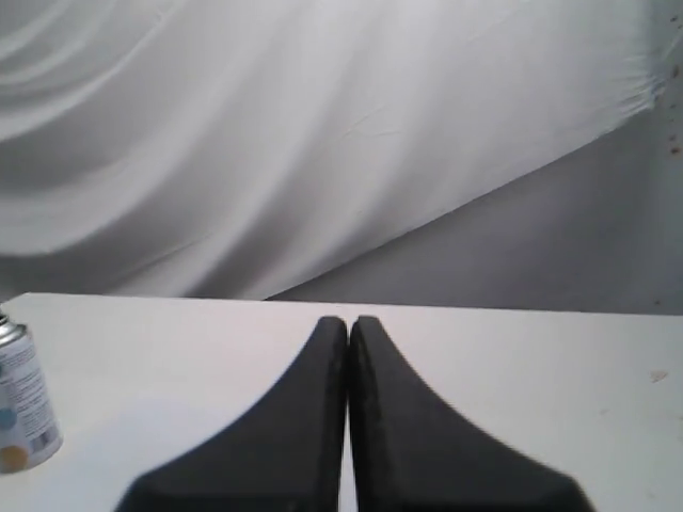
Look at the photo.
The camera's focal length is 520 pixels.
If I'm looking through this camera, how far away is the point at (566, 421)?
46.8 centimeters
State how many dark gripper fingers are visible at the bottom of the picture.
two
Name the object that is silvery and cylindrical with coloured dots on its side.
a metal can
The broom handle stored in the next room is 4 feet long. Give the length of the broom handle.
4 feet
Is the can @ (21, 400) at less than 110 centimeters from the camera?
yes
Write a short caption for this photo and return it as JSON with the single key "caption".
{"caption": "A white table in front of a draped white cloth, with a metal can at the left edge and dark gripper fingers in the foreground"}
